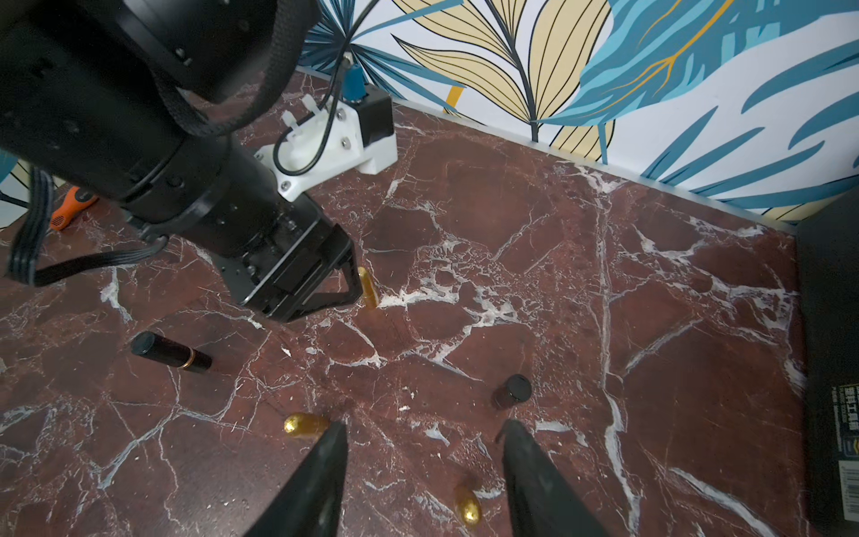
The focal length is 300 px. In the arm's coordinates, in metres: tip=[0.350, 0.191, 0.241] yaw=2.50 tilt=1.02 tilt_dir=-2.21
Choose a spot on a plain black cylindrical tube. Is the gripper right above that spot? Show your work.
Plain black cylindrical tube: at (150, 345)
Going straight down, the gripper lands at: (424, 455)
Gap right in the image: about -0.240 m
Gap up in the image: about 0.072 m
Image right, in the arm's axes = (cos(yaw), sin(yaw)) = (cos(2.50), sin(2.50)) = (-0.801, 0.598)
Image up, in the arm's axes = (-sin(yaw), cos(yaw)) = (-0.598, -0.801)
Move = gap right * image right + gap up * image up = -0.240 * (-0.801, 0.598) + 0.072 * (-0.598, -0.801) = (0.149, -0.201) m
Goal = tip + move = (0.350, 0.191) + (0.149, -0.201) = (0.499, -0.010) m
Distance to move = sqrt(0.149^2 + (-0.201)^2) = 0.250 m
Lined up (within 0.02 m)? 0.250 >= 0.02, so no
